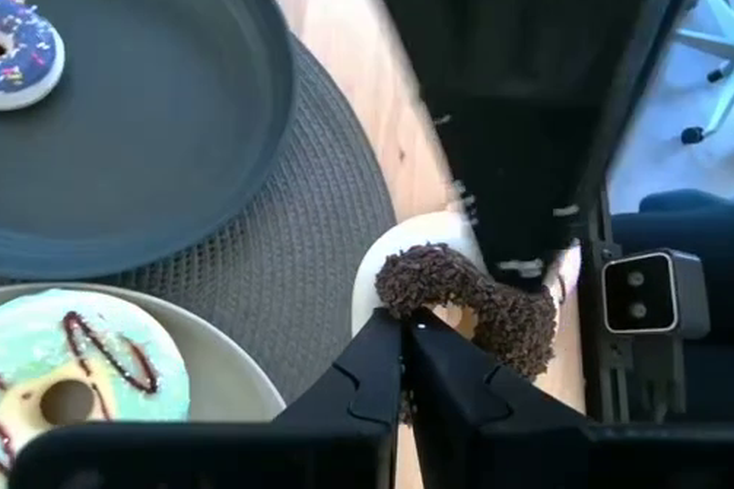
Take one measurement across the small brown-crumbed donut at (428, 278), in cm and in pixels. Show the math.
Real size ≈ 4.2 cm
Edges: (385, 262), (551, 340)
Size in pixels = √((551 − 385)² + (340 − 262)²) = 183 px
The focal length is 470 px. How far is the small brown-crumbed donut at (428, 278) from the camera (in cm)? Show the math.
Depth = focal length × real size ÷ size in pixels = 470 × 4.2 ÷ 183 = 10.8 cm
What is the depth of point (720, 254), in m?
0.714
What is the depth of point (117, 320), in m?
0.172
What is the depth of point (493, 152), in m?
0.078
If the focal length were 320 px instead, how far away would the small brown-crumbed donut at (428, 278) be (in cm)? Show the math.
Depth = focal length × real size ÷ size in pixels = 320 × 4.2 ÷ 183 = 7.3 cm
